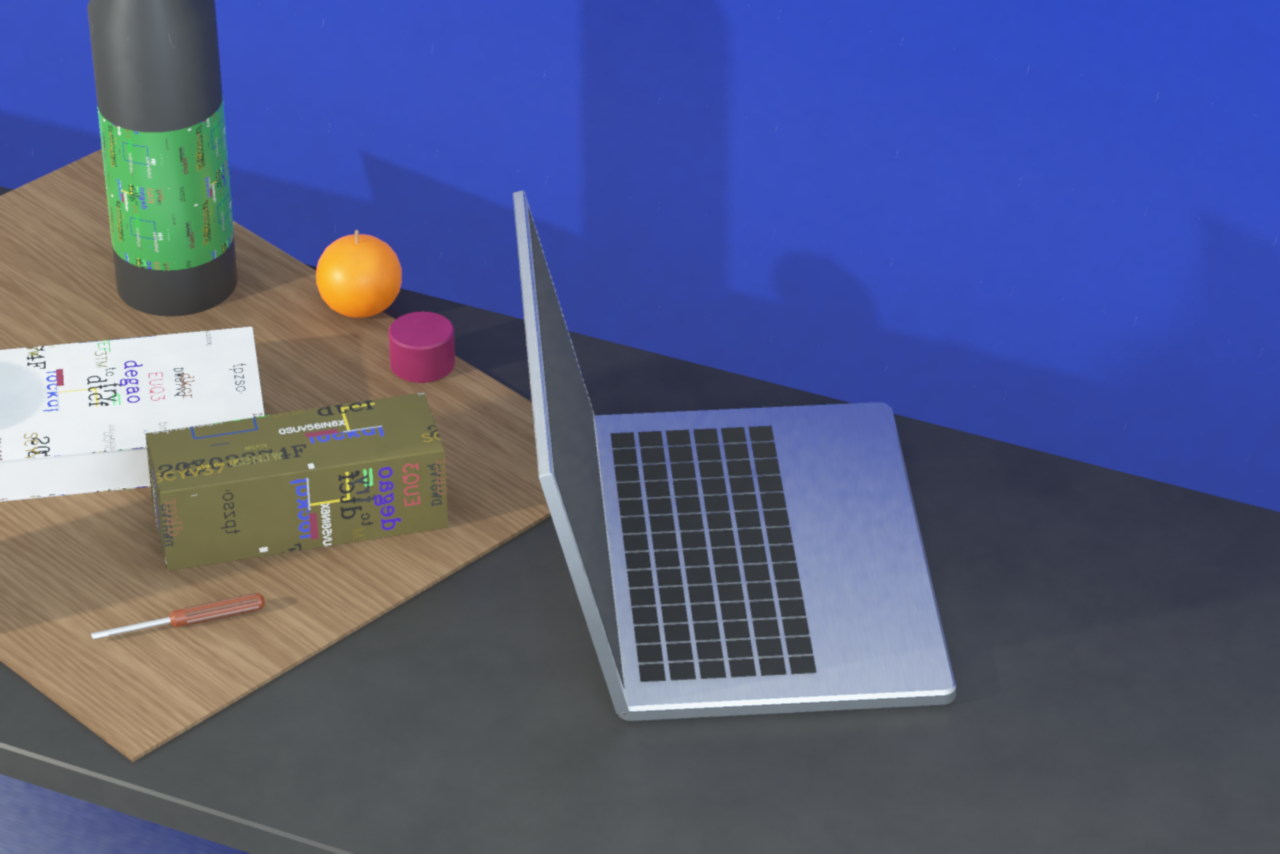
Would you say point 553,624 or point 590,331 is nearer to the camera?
point 553,624

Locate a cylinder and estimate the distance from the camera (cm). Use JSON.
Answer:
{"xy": [421, 347], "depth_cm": 250.6}

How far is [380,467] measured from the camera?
7.698ft

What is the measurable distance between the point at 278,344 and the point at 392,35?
0.410 m

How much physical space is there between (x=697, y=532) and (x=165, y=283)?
1.521 ft

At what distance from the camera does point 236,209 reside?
120.19 inches

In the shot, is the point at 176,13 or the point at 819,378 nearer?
the point at 176,13

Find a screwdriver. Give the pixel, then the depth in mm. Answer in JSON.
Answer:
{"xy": [198, 614], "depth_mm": 2302}

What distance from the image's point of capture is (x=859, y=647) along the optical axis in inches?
89.56

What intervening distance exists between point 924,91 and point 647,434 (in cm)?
40.8

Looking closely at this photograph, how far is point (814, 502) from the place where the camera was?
7.865 feet

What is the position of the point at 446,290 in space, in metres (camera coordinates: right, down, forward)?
(-0.162, -0.114, 3.004)

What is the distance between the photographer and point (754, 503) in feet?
7.857

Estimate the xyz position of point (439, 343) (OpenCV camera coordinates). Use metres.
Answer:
(-0.140, -0.058, 2.510)

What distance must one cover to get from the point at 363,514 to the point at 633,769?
287 mm

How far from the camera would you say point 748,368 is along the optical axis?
114.77 inches

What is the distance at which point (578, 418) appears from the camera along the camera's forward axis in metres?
2.354

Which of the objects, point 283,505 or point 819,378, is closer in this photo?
point 283,505

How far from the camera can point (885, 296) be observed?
110.91 inches
